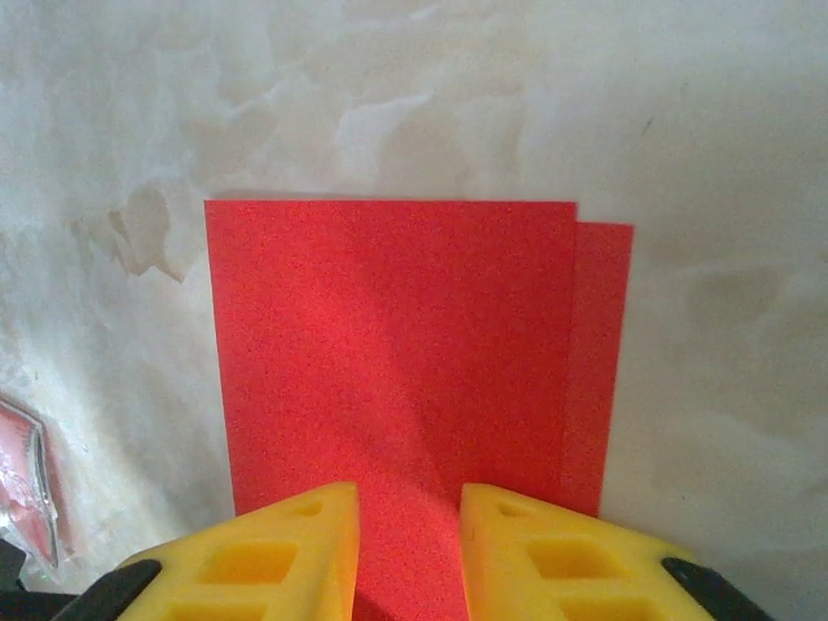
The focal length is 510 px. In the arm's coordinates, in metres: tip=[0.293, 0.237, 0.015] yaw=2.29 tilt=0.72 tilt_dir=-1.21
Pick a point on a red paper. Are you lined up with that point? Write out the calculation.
Red paper: pixel (604, 245)
Spot straight below the gripper: (434, 496)
Gap right in the picture ≈ 0.028 m
Gap up in the picture ≈ 0.049 m
Picture right, in the arm's axes = (cos(yaw), sin(yaw)) = (cos(2.29), sin(2.29)) = (-0.659, 0.752)
Picture up, in the arm's axes = (-sin(yaw), cos(yaw)) = (-0.752, -0.659)
Move = gap right × picture right + gap up × picture up = 0.028 × (-0.659, 0.752) + 0.049 × (-0.752, -0.659) = (-0.055, -0.011) m
Goal = tip + move = (0.293, 0.237) + (-0.055, -0.011) = (0.238, 0.226) m
Length of the move = √((-0.055)² + (-0.011)²) = 0.056 m
Lined up (within 0.02 m)? 0.056 ≥ 0.02, so no
